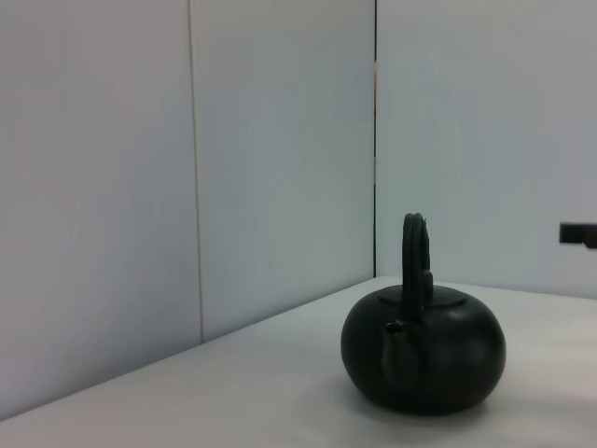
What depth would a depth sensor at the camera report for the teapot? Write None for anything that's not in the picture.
Approximately 16 in
